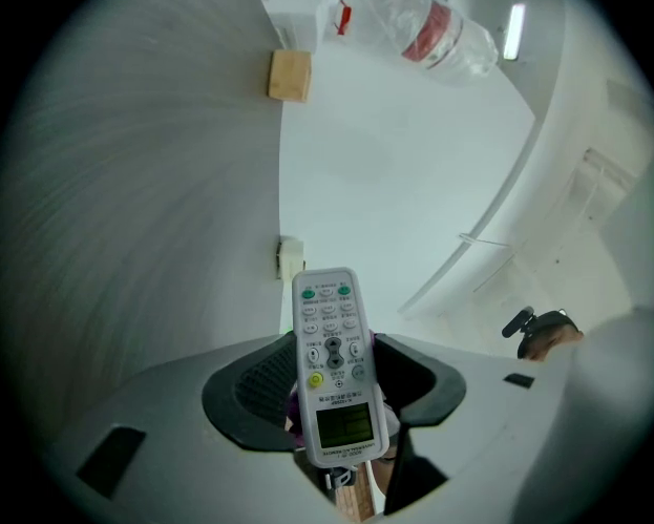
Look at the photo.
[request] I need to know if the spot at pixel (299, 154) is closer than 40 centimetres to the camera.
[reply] no
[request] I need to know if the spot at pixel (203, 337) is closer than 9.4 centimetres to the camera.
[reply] no
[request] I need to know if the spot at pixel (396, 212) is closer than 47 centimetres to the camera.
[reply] no
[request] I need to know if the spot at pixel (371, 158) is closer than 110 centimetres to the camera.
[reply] yes
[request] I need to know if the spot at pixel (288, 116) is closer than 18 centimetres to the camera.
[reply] no
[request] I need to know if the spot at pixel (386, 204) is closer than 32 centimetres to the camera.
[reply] no
